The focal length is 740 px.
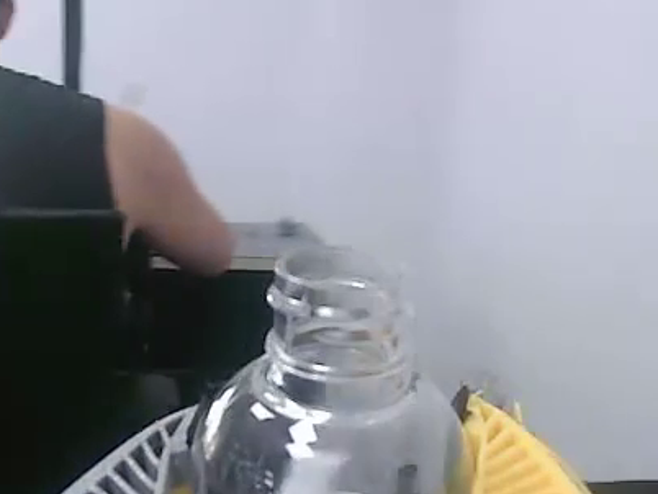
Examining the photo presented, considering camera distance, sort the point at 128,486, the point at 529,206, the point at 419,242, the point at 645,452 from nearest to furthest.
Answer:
the point at 128,486, the point at 645,452, the point at 529,206, the point at 419,242

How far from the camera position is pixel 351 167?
6.473 feet

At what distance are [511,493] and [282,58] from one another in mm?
1958

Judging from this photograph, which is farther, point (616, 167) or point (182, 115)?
point (182, 115)

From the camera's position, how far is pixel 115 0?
1878 mm

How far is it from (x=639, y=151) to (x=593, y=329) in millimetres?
280

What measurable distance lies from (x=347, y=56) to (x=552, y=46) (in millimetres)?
757

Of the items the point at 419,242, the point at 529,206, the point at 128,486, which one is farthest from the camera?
the point at 419,242

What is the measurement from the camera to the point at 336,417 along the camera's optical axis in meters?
0.107

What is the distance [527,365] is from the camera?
1.364 m

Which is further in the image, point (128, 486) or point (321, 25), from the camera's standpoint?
point (321, 25)

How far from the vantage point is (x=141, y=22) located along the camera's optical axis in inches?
74.67

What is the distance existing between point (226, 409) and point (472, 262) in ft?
4.919

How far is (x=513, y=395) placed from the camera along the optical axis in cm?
141.3

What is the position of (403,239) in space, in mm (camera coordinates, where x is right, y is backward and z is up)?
(183, -1837, 18)

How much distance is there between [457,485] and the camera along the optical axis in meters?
0.112

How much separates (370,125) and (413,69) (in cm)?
21.5

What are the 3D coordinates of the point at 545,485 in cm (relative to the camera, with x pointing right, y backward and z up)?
(3.1, -10.6, -3.4)

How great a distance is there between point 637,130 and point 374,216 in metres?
0.921

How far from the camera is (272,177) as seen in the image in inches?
79.78

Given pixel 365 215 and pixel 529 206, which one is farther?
pixel 365 215

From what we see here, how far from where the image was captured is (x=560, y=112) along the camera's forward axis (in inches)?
51.21

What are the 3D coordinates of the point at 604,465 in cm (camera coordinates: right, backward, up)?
(42.2, -114.1, -33.5)
